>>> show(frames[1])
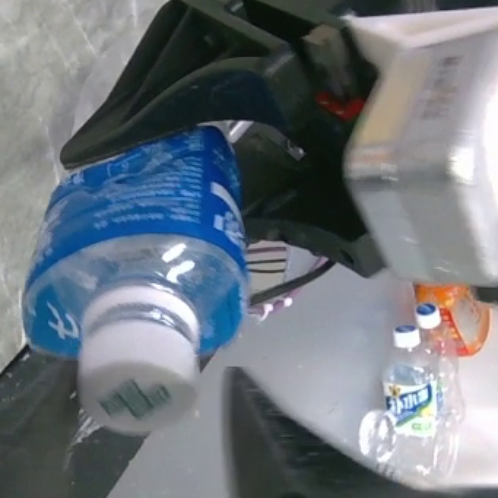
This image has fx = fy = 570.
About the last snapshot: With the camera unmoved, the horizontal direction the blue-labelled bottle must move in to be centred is right.
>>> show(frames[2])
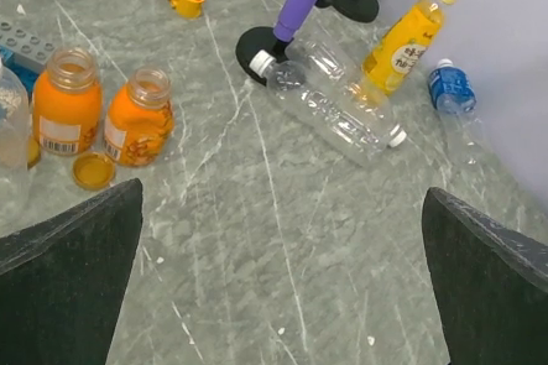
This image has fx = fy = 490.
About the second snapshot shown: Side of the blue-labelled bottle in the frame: right.
